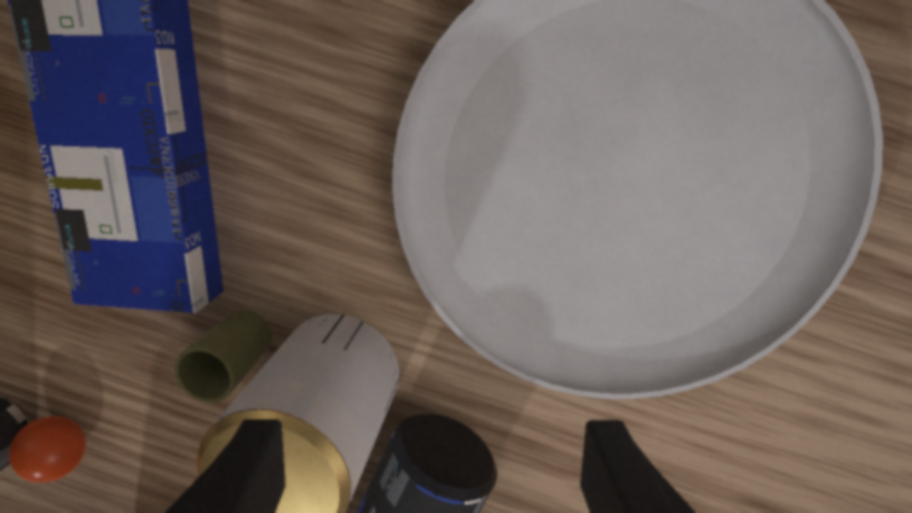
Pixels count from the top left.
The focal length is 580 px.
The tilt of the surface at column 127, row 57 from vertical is 90 degrees.
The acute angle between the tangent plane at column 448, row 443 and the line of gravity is 0 degrees.
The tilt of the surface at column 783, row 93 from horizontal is 0 degrees.
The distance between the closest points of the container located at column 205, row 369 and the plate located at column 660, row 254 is 11 centimeters.
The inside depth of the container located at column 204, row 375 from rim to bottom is 5 centimeters.
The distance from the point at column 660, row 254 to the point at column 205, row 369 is 27 centimeters.
